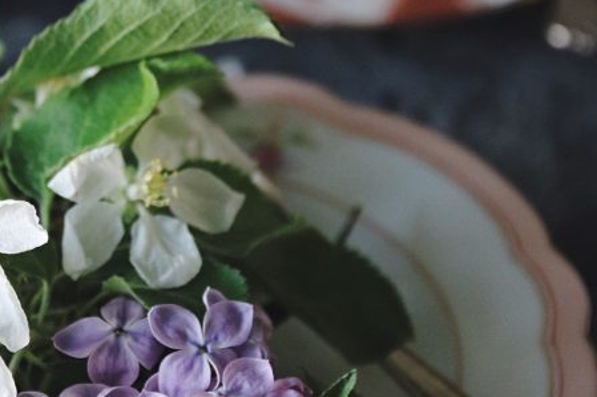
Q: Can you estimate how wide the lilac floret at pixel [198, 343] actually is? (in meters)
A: 0.019 meters
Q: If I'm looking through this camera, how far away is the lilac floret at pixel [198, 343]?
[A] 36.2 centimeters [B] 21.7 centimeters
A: A
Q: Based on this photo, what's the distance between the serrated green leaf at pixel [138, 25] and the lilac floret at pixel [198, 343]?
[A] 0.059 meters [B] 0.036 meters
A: A
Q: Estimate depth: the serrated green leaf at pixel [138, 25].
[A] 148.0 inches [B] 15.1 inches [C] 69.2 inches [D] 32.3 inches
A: B
